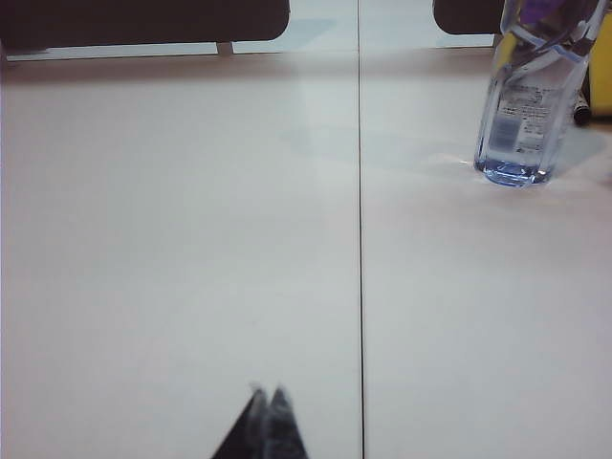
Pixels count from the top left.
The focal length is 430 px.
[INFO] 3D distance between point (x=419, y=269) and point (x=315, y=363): 0.099m.
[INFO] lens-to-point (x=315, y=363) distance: 0.236m.
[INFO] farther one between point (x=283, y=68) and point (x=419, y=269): Point (x=283, y=68).
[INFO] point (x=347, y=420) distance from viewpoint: 0.210m.
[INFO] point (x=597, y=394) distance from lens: 0.214m.
